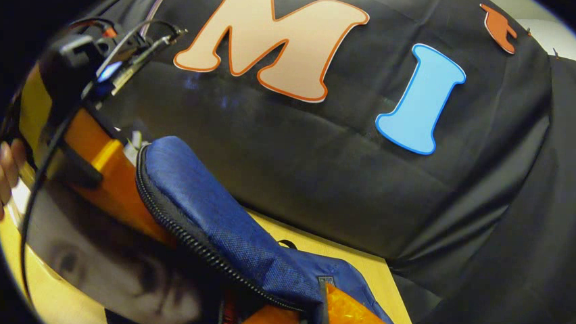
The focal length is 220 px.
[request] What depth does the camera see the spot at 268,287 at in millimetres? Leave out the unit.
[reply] 85
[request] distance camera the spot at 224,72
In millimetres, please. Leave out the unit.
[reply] 447
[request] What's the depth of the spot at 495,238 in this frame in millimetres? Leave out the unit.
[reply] 410
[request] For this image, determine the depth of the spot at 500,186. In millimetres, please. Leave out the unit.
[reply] 406
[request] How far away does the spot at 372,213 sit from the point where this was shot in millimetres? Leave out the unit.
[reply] 496
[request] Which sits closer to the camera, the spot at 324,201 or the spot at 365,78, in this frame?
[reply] spot at 365,78
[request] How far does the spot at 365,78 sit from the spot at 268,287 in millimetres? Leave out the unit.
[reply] 455
